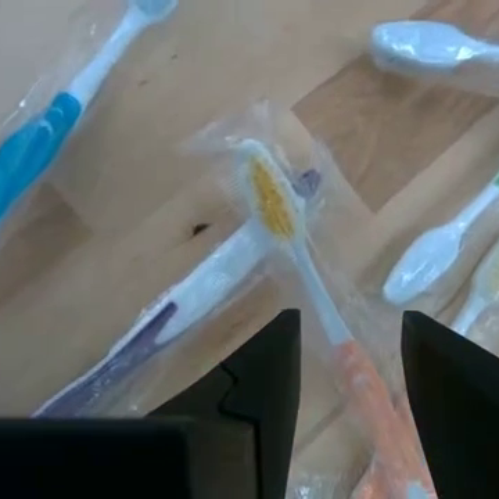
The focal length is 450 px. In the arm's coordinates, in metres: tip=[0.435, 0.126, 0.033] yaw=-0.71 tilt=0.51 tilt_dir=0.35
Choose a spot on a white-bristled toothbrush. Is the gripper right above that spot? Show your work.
White-bristled toothbrush: at (422, 46)
Spot straight below the gripper: (308, 316)
Error right in the picture ≈ 0.034 m
Error up in the picture ≈ 0.090 m
Picture right, in the arm's axes = (cos(yaw), sin(yaw)) = (cos(-0.71), sin(-0.71)) = (0.758, -0.652)
Picture up, in the arm's axes = (-sin(yaw), cos(yaw)) = (0.652, 0.758)
Move = error right · picture right + error up · picture up = 0.034 · (0.758, -0.652) + 0.090 · (0.652, 0.758) = (0.084, 0.046) m
Goal = tip + move = (0.435, 0.126) + (0.084, 0.046) = (0.519, 0.172) m
Length of the move = √(0.084² + 0.046²) = 0.096 m
Lined up (within 0.02 m)? 0.096 ≥ 0.02, so no
